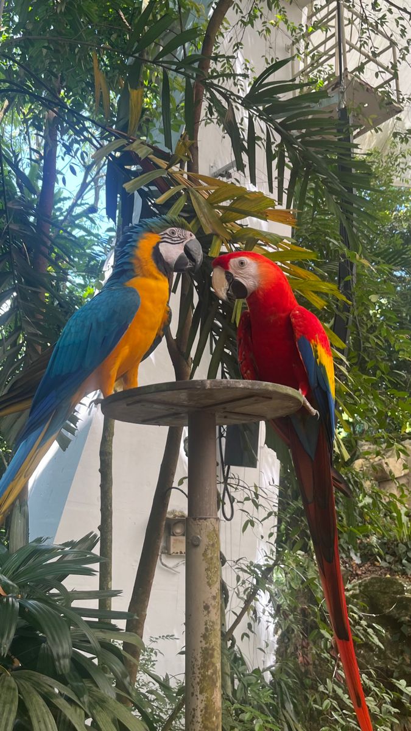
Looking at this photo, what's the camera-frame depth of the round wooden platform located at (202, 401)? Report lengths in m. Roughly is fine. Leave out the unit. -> 1.52
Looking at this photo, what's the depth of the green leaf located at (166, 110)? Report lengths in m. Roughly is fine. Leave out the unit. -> 2.03
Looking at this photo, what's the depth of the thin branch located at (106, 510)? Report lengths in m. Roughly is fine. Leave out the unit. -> 2.27
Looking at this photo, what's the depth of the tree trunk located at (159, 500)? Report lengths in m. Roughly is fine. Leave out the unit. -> 2.08
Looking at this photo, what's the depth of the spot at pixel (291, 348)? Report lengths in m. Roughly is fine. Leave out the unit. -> 1.72
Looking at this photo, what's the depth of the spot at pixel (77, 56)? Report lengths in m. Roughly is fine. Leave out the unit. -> 2.41
